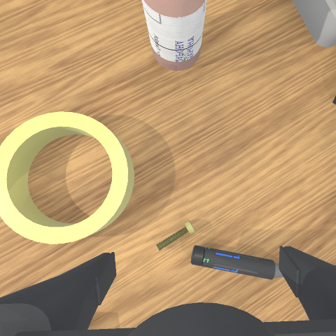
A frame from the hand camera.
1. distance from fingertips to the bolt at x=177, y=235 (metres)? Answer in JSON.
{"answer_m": 0.056}
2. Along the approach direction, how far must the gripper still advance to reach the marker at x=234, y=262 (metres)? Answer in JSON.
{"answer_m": 0.043}
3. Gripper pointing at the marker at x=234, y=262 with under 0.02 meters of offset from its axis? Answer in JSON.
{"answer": false}
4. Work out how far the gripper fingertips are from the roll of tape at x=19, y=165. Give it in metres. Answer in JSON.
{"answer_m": 0.159}
